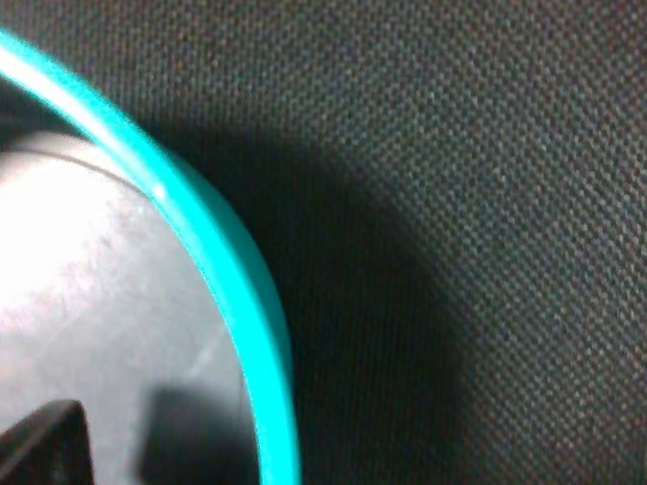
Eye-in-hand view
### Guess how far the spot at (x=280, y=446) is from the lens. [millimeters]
The camera is 86 mm from the spot at (x=280, y=446).

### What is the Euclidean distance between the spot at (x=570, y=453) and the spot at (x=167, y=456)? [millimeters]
About 81 mm, straight-line.

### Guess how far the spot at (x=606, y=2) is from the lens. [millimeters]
The depth is 141 mm.

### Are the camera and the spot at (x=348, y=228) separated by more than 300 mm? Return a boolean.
false

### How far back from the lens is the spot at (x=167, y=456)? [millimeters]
144 mm.

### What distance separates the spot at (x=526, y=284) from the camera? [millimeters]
About 144 mm.

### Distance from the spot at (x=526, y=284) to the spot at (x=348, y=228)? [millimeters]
I get 37 mm.

